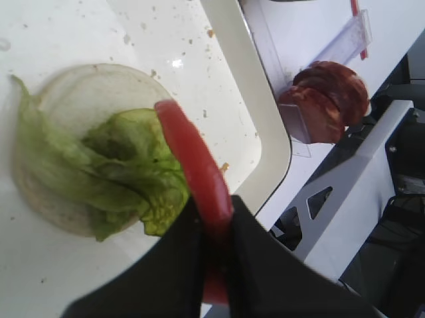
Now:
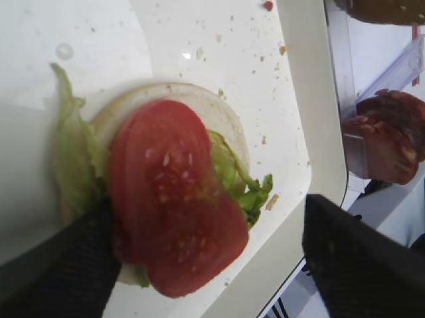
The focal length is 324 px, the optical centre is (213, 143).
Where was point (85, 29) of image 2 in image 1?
[19, 25]
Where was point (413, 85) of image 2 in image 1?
[362, 58]
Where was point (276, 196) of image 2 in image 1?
[226, 164]
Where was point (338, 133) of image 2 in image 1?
[273, 103]
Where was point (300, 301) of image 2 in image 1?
hidden
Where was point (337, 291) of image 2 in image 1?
on the gripper
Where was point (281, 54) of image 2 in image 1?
[210, 37]
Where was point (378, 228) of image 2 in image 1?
[348, 197]
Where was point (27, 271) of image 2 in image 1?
on the gripper
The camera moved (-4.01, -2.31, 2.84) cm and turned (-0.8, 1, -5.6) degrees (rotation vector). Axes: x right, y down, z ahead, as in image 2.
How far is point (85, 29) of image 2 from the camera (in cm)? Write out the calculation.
Same point in image 1: (19, 25)
Lens distortion: small
Without the rotation = (19, 25) rotated by (0.8, -1, 5.6) degrees = (23, 0)
Shift in x = 23 - 85 = -62 px
Pixels from centre = 23 - 213 = -190 px
Depth = (focal length * move right - pixels from centre * move ahead) / shift = (324 * (-4.01) - (-190) * 2.84) / (-62) = (-1299.24 - (-539.6)) / (-62) = -759.64 / (-62) = 12.3 cm
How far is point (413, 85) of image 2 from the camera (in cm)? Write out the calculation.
Same point in image 1: (362, 58)
Lens distortion: small
Without the rotation = (362, 58) rotated by (0.8, -1, 5.6) degrees = (363, 68)
Shift in x = 363 - 413 = -50 px
Pixels from centre = 363 - 213 = 150 px
Depth = (focal length * move right - pixels from centre * move ahead) / shift = (324 * (-4.01) - 150 * 2.84) / (-50) = (-1299.24 - 426) / (-50) = -1725.24 / (-50) = 34.5 cm
